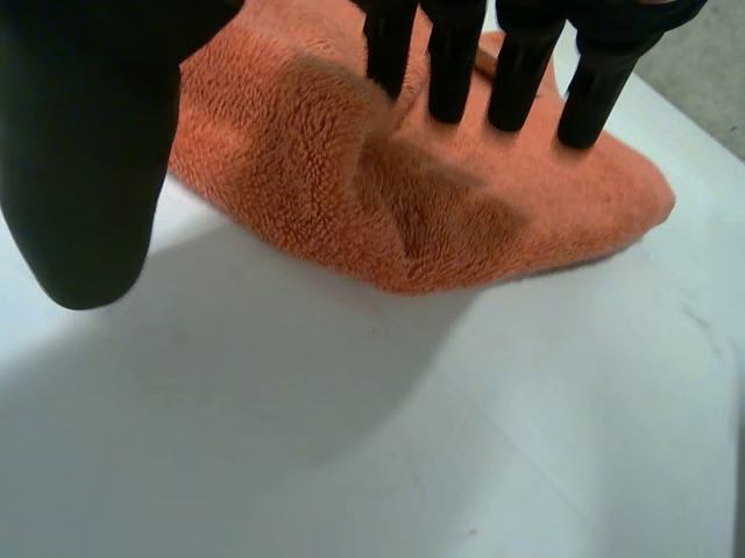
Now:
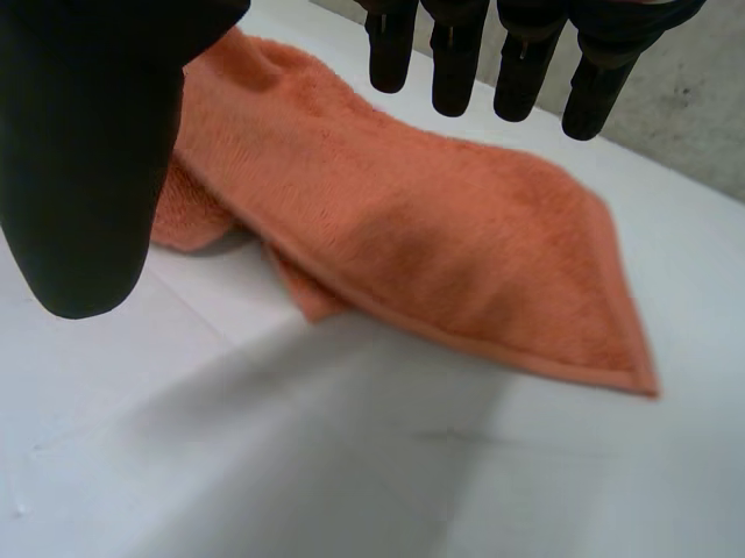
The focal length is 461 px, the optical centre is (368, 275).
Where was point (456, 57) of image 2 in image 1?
moved
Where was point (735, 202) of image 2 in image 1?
[660, 96]
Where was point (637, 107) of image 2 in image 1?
out of view
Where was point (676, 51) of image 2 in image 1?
out of view
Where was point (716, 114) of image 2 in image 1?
out of view
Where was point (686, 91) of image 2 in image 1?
out of view
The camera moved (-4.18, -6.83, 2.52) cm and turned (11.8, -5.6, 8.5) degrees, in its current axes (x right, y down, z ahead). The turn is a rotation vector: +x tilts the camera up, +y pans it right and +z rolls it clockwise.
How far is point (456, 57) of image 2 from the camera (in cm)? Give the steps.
Match in image 1: it moved, so can't triangulate
Depth by eye ≈ 13.2 cm
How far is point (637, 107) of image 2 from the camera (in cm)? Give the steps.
Match in image 1: out of view, so can't triangulate
Depth by eye ≈ 51.8 cm
